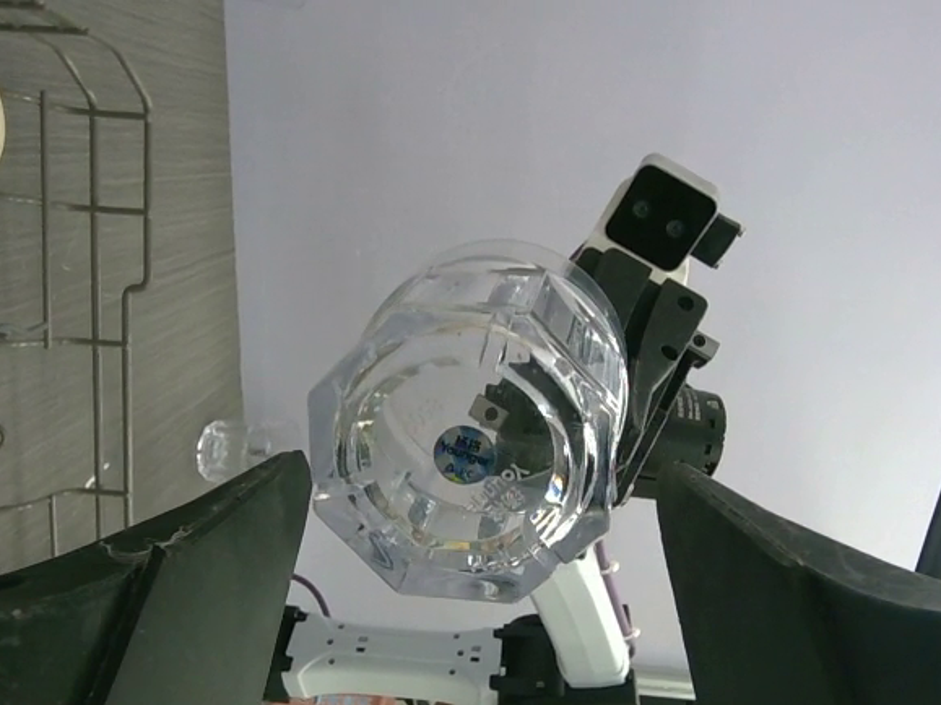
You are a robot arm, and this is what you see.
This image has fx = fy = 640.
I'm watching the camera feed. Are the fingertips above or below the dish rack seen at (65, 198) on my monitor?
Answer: Below.
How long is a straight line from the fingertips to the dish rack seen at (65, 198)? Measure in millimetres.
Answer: 448 mm.
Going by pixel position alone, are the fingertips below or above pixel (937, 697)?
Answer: Above.
